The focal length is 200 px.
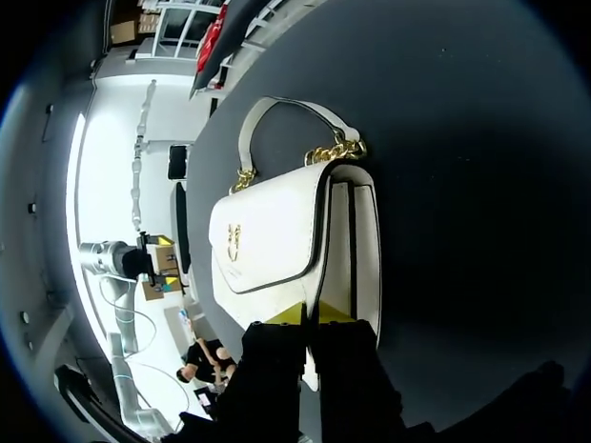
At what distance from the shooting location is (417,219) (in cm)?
10.0

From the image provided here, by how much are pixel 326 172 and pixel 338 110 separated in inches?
3.06

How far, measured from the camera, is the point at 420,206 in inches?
3.86

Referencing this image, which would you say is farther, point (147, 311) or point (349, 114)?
point (147, 311)

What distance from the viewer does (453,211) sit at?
0.271 ft

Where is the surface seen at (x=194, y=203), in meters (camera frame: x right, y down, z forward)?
(-0.335, -0.061, 0.610)

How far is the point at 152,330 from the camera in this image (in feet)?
7.186

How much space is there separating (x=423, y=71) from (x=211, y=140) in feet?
1.546

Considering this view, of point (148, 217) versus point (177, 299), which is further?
point (177, 299)

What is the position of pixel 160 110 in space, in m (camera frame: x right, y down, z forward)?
(-2.234, -1.821, 2.367)

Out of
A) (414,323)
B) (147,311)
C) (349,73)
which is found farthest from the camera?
(147,311)

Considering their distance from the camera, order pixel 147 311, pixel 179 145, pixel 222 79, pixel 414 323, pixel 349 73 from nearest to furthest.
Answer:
pixel 414 323, pixel 349 73, pixel 179 145, pixel 147 311, pixel 222 79

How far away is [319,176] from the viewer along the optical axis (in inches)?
3.84

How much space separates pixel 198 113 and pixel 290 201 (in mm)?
3716

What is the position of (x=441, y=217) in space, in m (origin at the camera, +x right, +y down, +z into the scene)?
(0.079, -0.003, 0.088)

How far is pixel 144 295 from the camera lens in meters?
2.188

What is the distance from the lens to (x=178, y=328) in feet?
8.330

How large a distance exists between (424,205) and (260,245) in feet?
0.338

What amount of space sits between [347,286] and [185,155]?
192.1cm

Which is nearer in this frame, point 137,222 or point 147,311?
point 137,222

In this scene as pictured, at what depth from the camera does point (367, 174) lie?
111mm

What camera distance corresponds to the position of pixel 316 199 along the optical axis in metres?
0.095

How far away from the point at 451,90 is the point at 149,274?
0.631m
